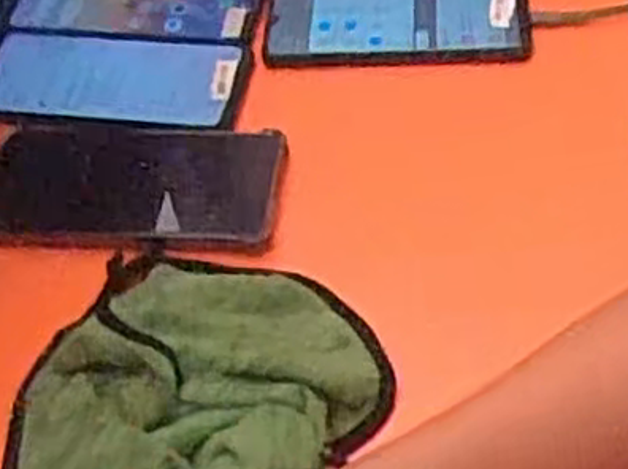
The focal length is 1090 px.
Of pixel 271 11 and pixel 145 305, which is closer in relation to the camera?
pixel 145 305

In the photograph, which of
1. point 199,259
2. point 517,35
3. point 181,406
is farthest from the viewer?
point 517,35

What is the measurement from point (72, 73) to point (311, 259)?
0.614ft

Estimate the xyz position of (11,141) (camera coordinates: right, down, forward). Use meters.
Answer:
(-0.179, -0.055, 0.651)

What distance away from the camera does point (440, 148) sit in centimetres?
65.5

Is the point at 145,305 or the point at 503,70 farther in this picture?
the point at 503,70

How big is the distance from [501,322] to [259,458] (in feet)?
0.791

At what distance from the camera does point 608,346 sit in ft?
1.315

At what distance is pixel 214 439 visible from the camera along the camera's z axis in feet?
1.612

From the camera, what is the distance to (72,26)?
70.7 cm

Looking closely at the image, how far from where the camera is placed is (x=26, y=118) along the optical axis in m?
0.653

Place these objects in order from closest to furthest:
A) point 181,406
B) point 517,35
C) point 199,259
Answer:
1. point 181,406
2. point 199,259
3. point 517,35

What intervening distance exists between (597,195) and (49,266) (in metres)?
0.323

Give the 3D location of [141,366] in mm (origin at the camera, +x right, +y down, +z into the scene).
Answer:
(-80, 61, 518)

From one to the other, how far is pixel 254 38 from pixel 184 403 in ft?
0.891

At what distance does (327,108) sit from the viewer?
2.124 ft

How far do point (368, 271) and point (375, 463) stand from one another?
27.9 centimetres

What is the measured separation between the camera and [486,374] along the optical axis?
0.673m

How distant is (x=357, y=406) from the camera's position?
0.511 meters

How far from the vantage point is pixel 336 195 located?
2.167ft

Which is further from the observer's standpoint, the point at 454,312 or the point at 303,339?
the point at 454,312

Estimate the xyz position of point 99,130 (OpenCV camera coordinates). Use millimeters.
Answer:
(-127, -62, 647)

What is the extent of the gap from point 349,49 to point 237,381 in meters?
0.251
